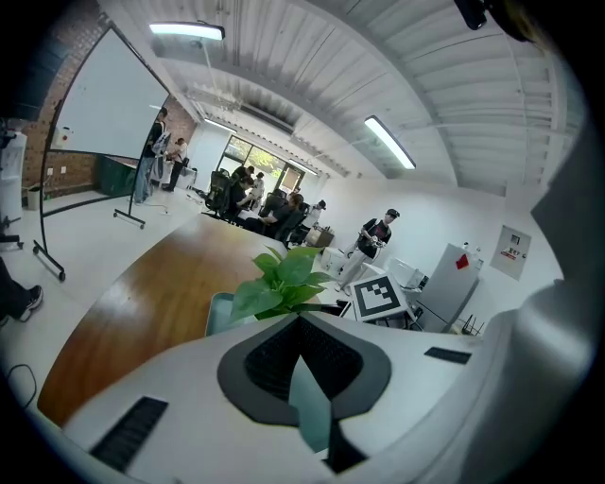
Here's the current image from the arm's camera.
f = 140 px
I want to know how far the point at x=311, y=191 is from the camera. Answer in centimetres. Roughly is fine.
506
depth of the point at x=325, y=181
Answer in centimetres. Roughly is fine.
526
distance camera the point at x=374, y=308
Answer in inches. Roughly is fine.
6
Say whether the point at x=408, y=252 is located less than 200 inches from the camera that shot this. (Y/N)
Y
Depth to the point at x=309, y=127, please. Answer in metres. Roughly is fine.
2.95
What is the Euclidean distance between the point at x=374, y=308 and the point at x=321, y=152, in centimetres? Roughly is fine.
492
